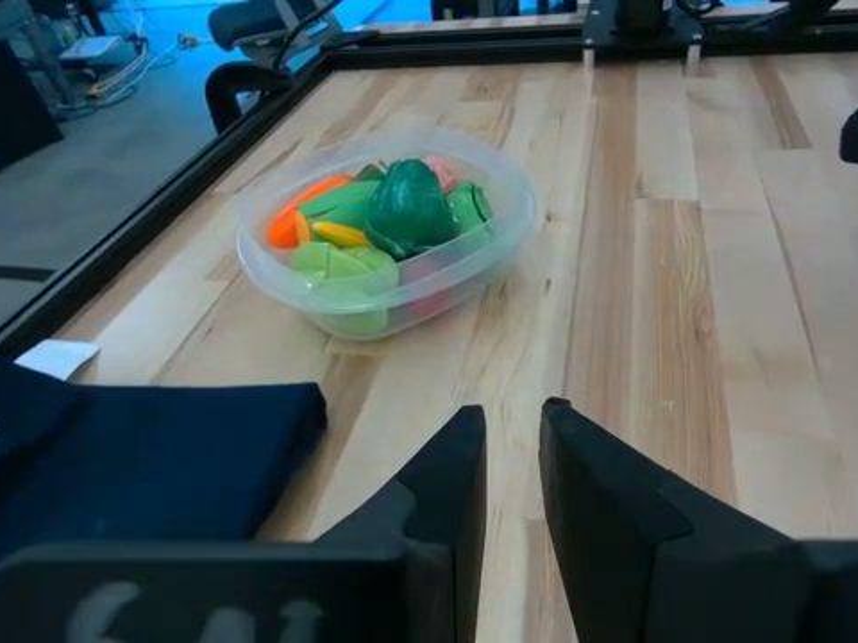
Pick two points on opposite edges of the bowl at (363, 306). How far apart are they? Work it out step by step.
Physical span: about 17.9 cm
Edge pixels: (255, 284), (523, 170)
Span in the image = sqrt((523 - 255)^2 + (284 - 170)^2) = 291 px
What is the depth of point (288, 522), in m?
0.252
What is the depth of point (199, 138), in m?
2.782
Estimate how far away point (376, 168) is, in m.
0.402
